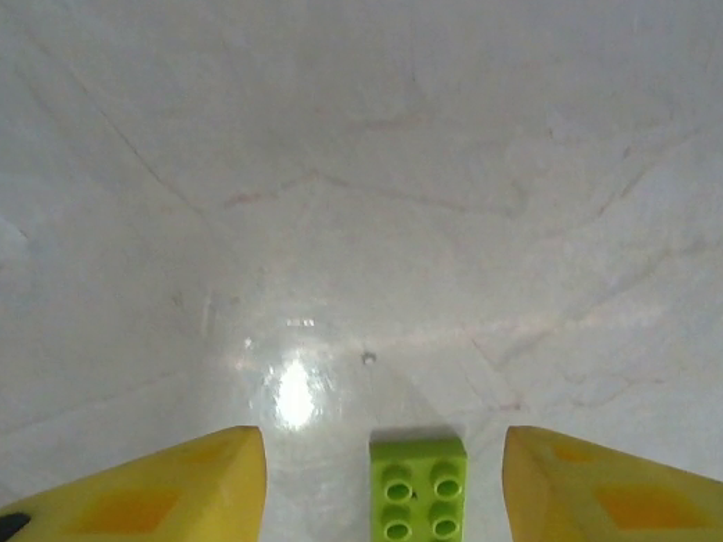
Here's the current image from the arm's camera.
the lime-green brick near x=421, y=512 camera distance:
7.1 inches
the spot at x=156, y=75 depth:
5.6 inches
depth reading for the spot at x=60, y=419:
6.8 inches
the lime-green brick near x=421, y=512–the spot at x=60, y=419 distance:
4.7 inches
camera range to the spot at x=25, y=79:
5.5 inches
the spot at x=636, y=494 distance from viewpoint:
2.8 inches
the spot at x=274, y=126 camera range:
5.8 inches
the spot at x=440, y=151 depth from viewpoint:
6.0 inches
